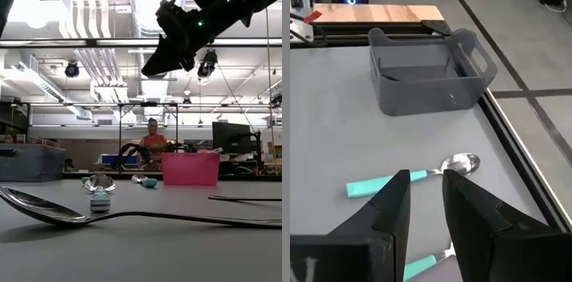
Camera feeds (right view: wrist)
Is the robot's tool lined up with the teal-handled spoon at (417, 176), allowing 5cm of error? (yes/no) No
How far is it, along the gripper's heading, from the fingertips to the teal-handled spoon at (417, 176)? 21.4cm
